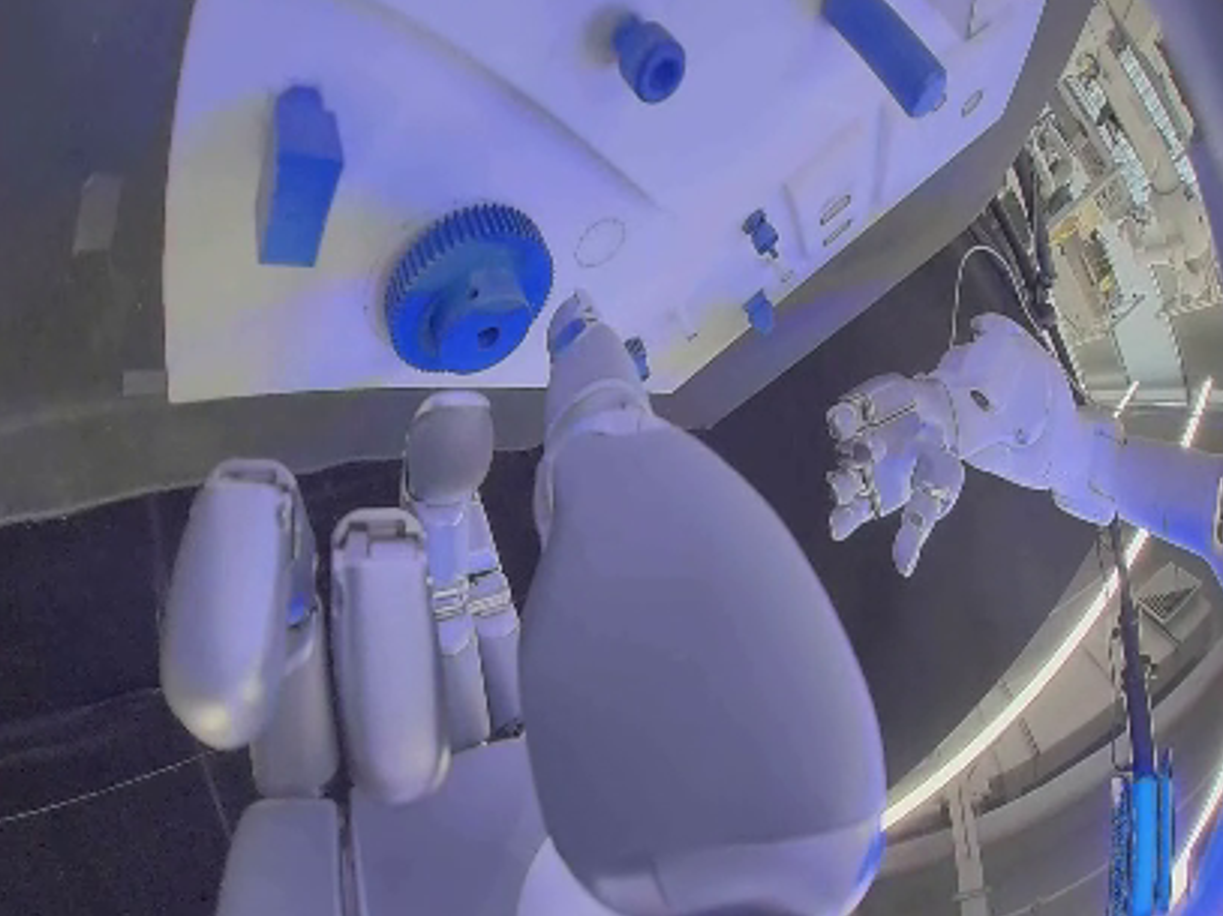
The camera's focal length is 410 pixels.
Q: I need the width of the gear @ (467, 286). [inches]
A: 2.2in
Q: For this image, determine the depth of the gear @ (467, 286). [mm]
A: 115mm
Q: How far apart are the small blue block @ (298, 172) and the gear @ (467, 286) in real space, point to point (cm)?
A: 6.6cm
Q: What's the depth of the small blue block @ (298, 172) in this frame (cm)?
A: 5.2cm
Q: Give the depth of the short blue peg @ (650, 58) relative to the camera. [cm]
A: 6.3cm
